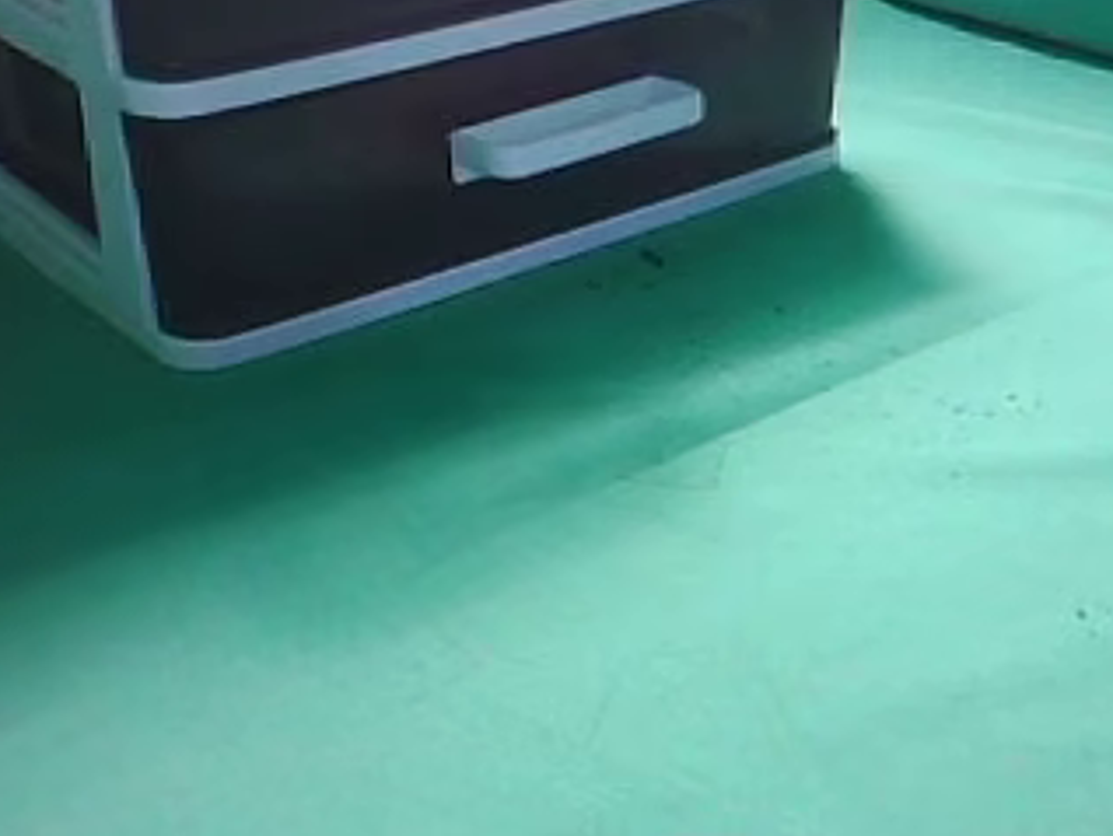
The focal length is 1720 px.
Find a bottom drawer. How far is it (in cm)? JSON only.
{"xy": [299, 204], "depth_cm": 62.1}
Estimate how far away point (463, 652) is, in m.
0.483
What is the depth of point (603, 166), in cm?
70.2
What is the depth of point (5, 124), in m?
0.684
